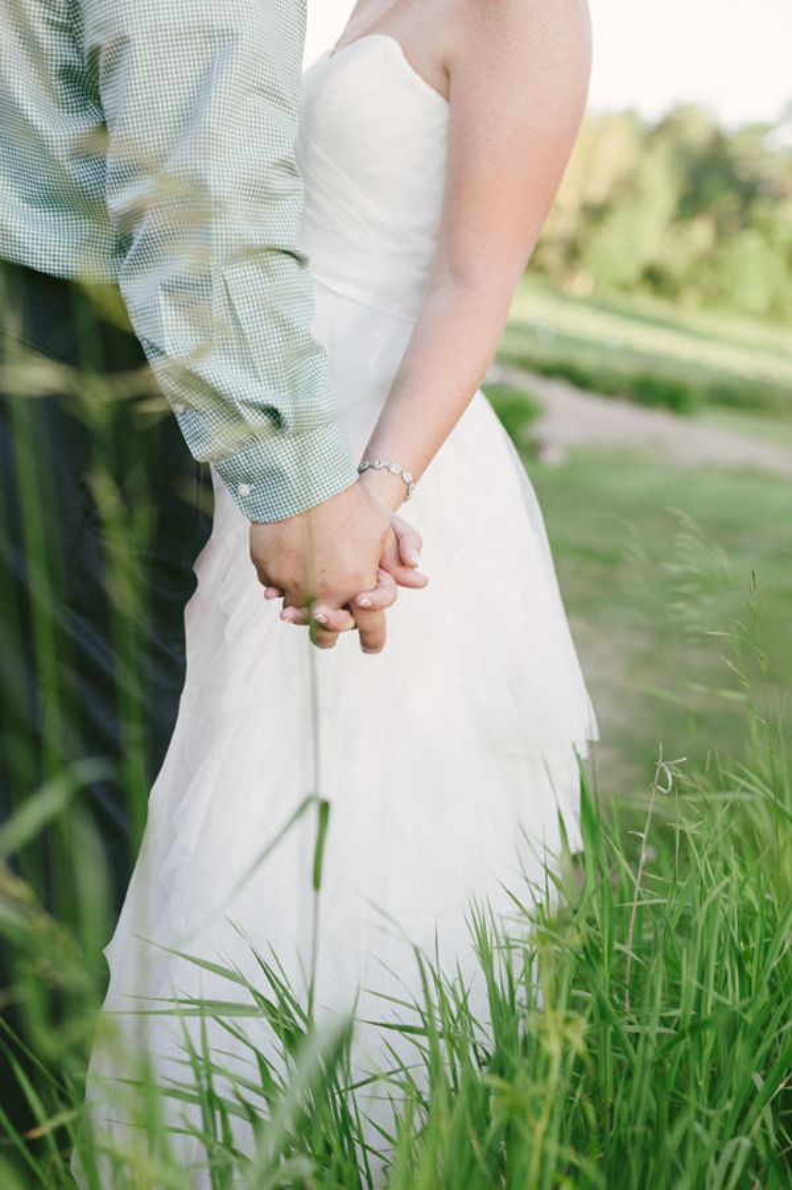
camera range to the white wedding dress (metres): 1.034
